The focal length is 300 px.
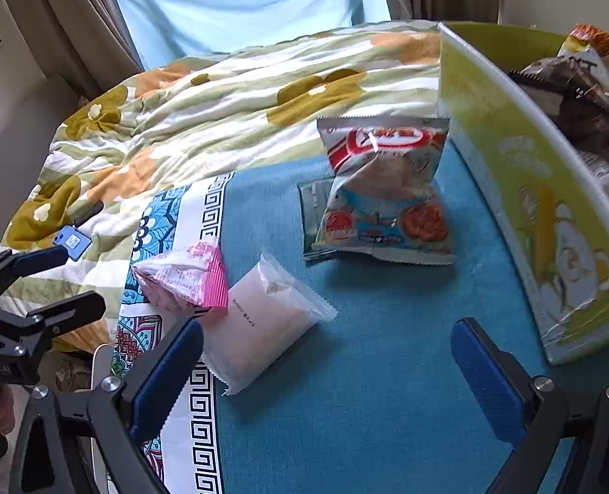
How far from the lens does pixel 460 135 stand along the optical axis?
0.253m

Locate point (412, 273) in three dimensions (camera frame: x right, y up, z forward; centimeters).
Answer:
(8.5, -2.2, 22.2)

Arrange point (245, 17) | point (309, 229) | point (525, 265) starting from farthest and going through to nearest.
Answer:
point (245, 17)
point (309, 229)
point (525, 265)

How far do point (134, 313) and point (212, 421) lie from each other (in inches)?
5.58

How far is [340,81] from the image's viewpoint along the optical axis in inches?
26.45

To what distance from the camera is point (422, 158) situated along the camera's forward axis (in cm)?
20.5

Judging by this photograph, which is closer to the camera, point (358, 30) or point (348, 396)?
point (348, 396)

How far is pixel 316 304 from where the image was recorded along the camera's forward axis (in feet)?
0.683

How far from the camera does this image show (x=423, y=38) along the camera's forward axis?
68.4 cm

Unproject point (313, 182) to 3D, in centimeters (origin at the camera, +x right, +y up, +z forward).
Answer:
(0.8, 6.4, 28.9)

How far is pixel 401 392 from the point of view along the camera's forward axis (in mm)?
183

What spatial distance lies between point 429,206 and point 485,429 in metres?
0.170

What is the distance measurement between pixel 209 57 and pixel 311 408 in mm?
1249

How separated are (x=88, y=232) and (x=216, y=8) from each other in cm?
110.0

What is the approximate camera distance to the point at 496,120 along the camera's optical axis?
0.558 feet

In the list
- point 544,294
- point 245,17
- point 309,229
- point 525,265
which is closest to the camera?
point 544,294

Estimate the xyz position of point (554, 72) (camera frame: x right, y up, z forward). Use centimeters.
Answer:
(19.1, 13.5, 13.6)

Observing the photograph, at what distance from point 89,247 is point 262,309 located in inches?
25.55

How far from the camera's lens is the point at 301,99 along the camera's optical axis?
671 mm

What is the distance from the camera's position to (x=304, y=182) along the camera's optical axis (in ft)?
0.976

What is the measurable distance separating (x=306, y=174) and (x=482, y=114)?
18.6 centimetres

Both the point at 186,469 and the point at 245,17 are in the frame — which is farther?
the point at 245,17
